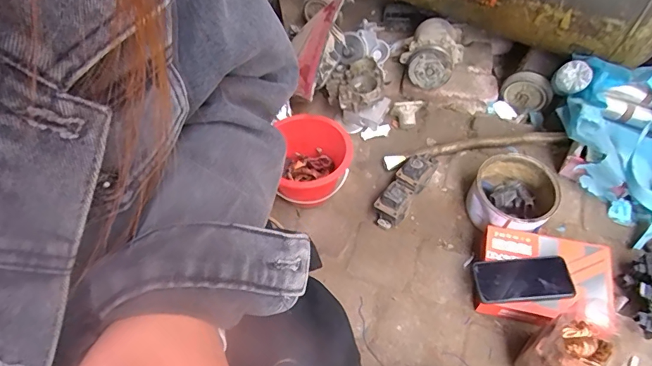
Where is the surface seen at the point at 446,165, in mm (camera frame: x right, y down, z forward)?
(261, -37, 922)

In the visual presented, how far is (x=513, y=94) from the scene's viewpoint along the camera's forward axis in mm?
1002

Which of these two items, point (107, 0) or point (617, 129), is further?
point (617, 129)

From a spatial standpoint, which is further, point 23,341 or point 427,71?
point 427,71

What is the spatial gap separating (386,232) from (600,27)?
0.555 meters

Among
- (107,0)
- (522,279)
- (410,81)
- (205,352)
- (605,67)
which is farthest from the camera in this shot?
(410,81)

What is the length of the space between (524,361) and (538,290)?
120 mm

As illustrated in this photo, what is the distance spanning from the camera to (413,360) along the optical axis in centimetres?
71.7

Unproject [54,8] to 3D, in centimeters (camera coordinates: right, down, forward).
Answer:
(-10.4, -6.7, 16.3)

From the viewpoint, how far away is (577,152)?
0.852 m

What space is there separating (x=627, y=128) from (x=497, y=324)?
1.758 ft

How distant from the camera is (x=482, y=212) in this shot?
81.5cm

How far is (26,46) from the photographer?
153 mm

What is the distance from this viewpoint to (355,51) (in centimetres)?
100.3

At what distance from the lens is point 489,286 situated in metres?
0.725

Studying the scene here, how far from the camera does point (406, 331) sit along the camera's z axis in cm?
74.5

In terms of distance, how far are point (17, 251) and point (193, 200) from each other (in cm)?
9.6

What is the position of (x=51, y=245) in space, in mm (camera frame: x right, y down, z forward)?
(-119, 27, 185)

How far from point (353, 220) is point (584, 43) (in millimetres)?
570

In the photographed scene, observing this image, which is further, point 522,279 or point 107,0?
point 522,279

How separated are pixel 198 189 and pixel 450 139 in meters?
0.774

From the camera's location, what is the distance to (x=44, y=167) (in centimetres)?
16.8

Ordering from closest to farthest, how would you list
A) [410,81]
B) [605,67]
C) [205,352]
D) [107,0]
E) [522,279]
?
[107,0]
[205,352]
[522,279]
[605,67]
[410,81]
